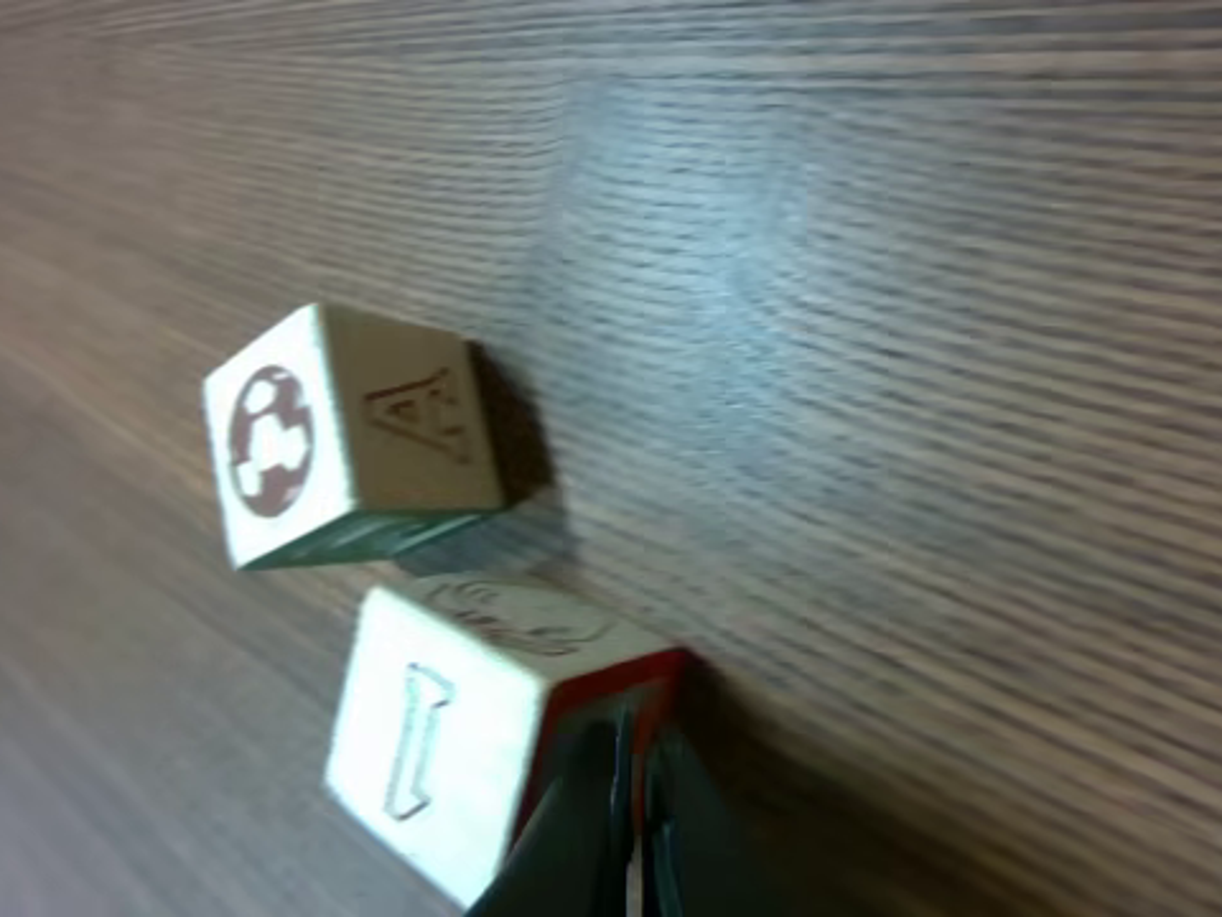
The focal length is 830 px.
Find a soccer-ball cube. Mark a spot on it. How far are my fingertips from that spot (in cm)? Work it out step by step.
Where the fingertips would meet: pixel (635, 760), depth ~ 9.5 cm
Soccer-ball cube: pixel (339, 436), depth ~ 10.9 cm
Ahead = object depth - fingertip depth = 10.9 - 9.5 = 1.4 cm
Right of the fingertips ~ -3.9 cm
Down from the fingertips ~ -3.7 cm
Distance = sqrt(ahead**2 + right**2 + down**2) = sqrt(1.4**2 + (-3.9)**2 + (-3.7)**2) = 5.6 cm
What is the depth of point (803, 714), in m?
0.103
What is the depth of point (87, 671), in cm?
20.6
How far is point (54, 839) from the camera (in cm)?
21.1
